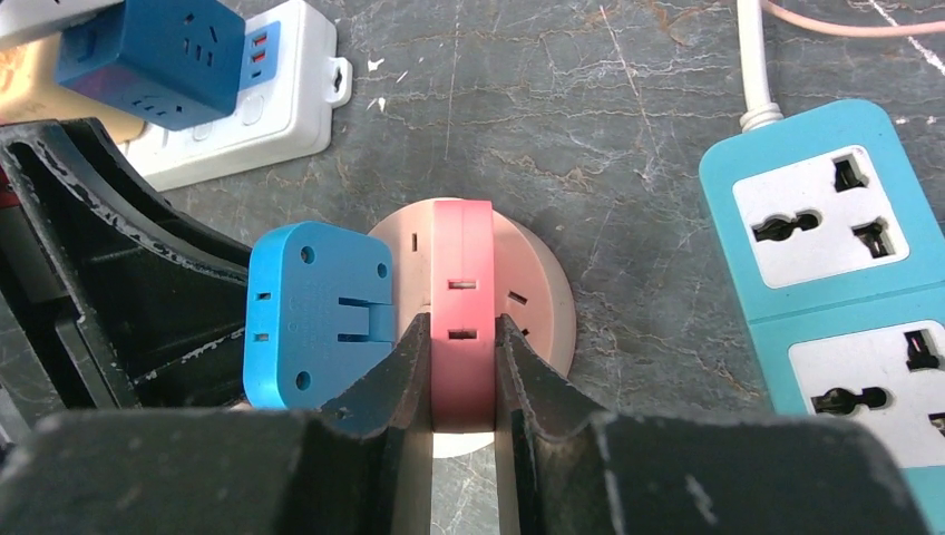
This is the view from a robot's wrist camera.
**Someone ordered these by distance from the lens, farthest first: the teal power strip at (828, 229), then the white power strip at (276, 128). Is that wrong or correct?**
wrong

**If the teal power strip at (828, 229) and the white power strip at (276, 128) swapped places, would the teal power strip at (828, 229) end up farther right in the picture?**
no

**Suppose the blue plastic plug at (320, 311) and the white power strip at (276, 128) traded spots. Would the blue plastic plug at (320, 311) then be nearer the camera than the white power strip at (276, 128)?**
no

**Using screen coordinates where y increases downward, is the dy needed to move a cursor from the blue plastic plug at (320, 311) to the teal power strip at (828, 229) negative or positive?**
negative

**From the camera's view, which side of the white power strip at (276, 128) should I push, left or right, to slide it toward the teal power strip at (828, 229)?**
left

